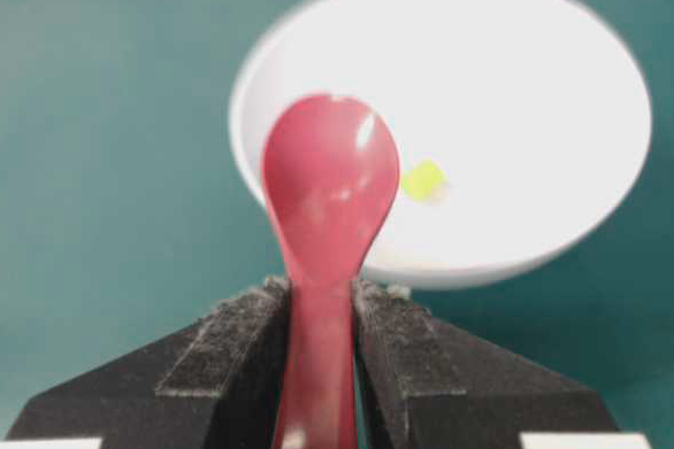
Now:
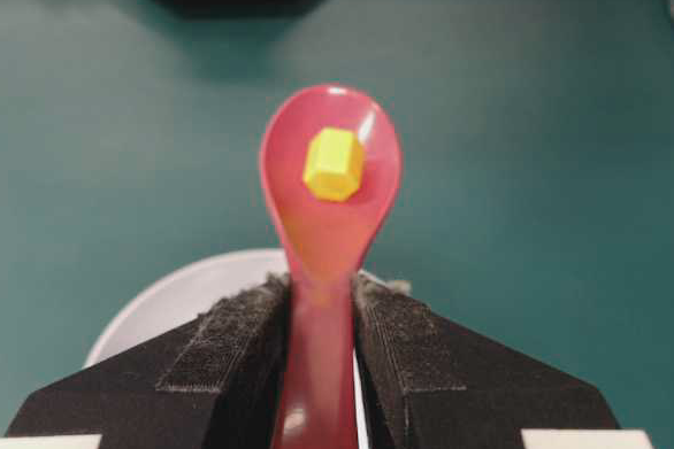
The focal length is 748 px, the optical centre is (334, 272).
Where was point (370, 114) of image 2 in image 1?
moved
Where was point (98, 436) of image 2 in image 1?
on the gripper
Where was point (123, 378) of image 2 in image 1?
on the gripper
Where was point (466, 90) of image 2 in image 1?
out of view
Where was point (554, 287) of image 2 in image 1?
out of view
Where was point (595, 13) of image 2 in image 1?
out of view
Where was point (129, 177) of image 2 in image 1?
out of view
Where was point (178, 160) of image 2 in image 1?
out of view
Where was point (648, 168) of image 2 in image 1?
out of view
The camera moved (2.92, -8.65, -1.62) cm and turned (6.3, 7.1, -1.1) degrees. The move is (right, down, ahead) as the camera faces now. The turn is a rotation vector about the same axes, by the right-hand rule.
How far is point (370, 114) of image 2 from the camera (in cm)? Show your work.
Same point in image 1: it moved, so can't triangulate
Estimated depth ~ 20.2 cm
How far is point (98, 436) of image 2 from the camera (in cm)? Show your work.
Same point in image 1: it moves with the camera, so can't triangulate
Estimated depth ~ 7.8 cm
